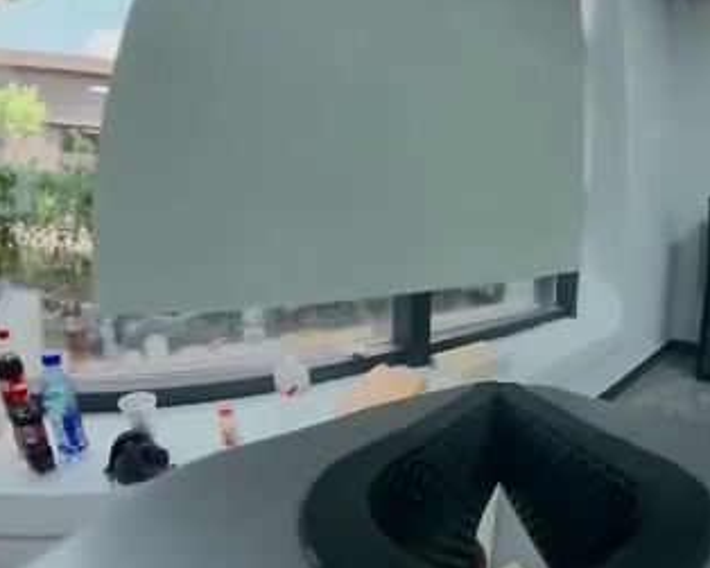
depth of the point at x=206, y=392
That's 0.925 meters.
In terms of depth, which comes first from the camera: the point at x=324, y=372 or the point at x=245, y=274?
Pretty sure it's the point at x=245, y=274.
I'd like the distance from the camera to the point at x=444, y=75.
I'd estimate 0.889 meters.
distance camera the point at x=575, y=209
Close to 1.242 meters.
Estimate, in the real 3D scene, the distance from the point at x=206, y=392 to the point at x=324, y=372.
Estimated: 0.315 meters.
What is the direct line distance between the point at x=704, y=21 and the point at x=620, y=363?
That's roughly 2.374 meters.
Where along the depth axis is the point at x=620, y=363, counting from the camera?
1.291 meters from the camera.
